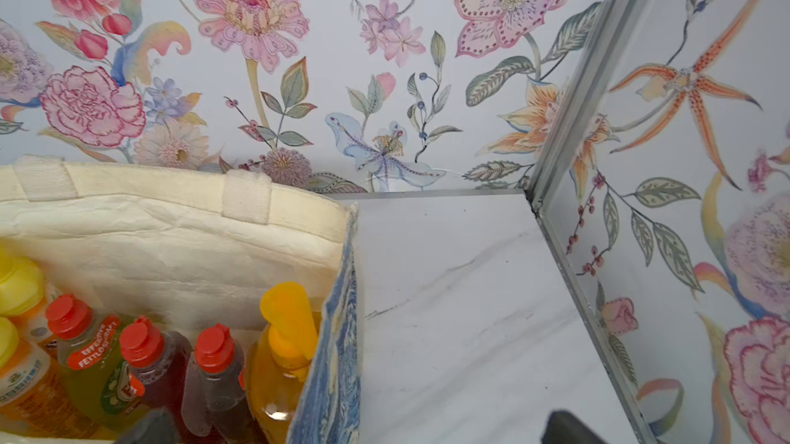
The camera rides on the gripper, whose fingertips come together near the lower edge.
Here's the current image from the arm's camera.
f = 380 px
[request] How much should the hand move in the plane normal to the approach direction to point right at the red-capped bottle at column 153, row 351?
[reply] 16.0 cm to the left, then 13.3 cm down
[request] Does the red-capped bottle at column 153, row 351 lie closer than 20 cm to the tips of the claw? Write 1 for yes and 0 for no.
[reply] 0
